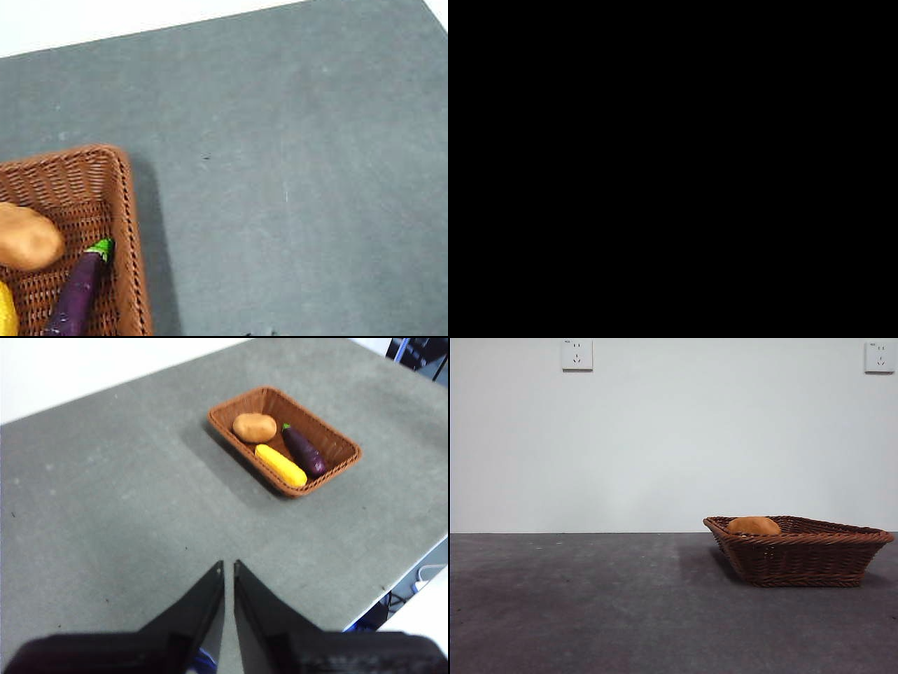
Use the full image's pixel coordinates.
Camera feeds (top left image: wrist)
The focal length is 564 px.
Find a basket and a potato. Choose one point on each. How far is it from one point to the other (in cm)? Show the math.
Basket: at (137, 267), depth: about 51.2 cm
Potato: at (16, 236), depth: about 52.5 cm
Offset in the image plane: about 11.7 cm
Depth offset = 52.5 - 51.2 = 1.3 cm
Distance = sqrt(offset in the image plane^2 + depth offset^2) = sqrt(11.7^2 + 1.3^2) = 11.8 cm
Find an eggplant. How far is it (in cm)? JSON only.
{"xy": [70, 321], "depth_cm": 49.4}
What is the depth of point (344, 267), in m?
0.58
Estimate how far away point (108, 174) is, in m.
0.60
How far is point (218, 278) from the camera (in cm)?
57.6
